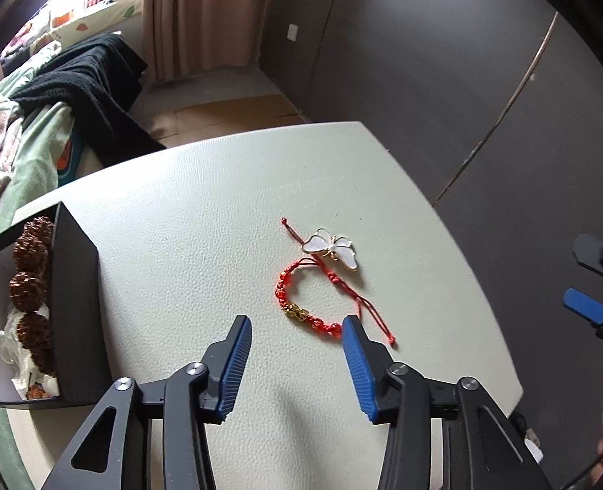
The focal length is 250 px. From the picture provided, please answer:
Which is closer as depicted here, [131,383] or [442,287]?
[131,383]

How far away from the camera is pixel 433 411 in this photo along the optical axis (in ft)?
0.197

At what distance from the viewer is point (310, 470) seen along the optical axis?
0.099 metres

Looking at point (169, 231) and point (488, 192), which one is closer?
point (169, 231)

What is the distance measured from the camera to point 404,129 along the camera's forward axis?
58.8 centimetres

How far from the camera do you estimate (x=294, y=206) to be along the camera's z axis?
7.61 inches

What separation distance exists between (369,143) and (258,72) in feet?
4.694

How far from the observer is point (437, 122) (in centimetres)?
48.4

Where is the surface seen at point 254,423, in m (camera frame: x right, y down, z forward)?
(-0.025, 0.099, 0.111)

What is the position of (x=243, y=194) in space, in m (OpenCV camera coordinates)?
(-0.045, -0.040, 0.190)

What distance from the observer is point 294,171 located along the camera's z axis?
0.699ft

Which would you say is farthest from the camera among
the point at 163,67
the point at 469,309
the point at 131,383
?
the point at 163,67

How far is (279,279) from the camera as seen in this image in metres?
0.160

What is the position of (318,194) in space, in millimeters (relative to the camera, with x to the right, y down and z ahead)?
(14, -42, 204)

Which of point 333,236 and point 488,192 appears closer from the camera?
point 333,236

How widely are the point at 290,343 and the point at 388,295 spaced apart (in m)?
0.077

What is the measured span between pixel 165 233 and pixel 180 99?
4.054ft

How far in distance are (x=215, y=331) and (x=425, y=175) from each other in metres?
0.622

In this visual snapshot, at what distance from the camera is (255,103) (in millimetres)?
1046

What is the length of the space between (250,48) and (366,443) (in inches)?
65.41

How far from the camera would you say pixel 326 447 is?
109mm

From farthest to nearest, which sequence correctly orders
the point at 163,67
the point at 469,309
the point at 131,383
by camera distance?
the point at 163,67 > the point at 469,309 > the point at 131,383

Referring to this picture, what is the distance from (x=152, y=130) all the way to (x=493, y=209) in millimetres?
1212
